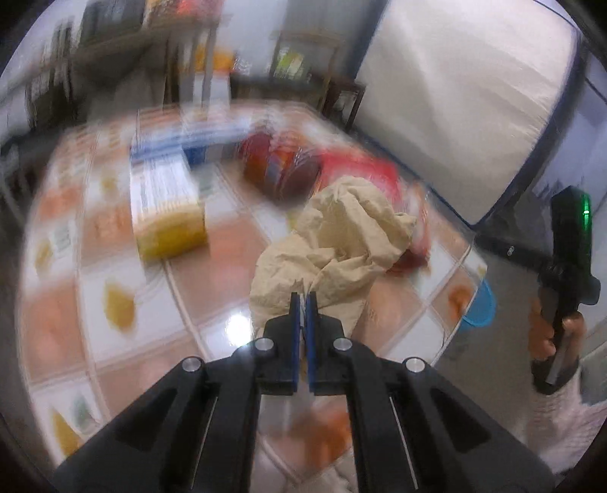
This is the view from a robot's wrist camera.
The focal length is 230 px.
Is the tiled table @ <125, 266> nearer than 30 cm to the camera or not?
yes
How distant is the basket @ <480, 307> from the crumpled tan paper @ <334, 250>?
~79.6 cm
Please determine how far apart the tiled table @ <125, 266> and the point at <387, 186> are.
~33.5 cm
